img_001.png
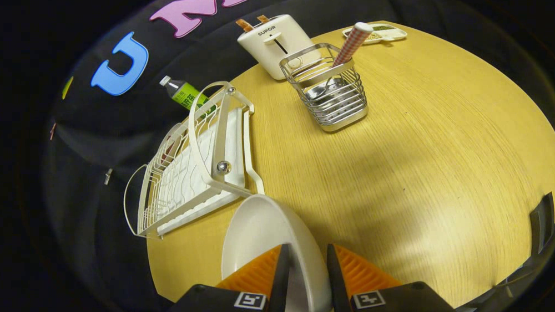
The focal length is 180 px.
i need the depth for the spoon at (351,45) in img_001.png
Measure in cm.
11.2 cm.
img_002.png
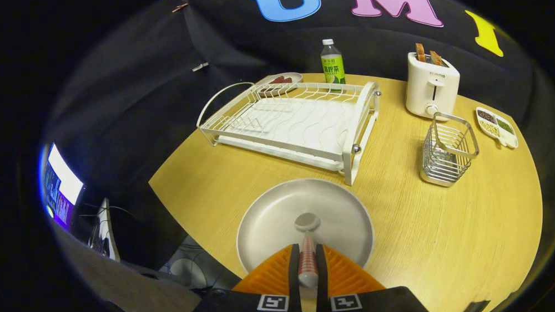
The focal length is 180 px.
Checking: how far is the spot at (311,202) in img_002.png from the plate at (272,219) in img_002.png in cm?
6.7 cm.
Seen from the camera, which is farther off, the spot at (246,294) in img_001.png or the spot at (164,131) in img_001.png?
The spot at (164,131) in img_001.png.
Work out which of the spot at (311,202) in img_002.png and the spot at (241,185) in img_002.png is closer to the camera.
The spot at (311,202) in img_002.png.
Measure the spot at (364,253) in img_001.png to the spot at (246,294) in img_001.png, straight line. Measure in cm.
12.6 cm.
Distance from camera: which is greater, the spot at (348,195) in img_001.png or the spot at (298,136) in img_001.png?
The spot at (298,136) in img_001.png.
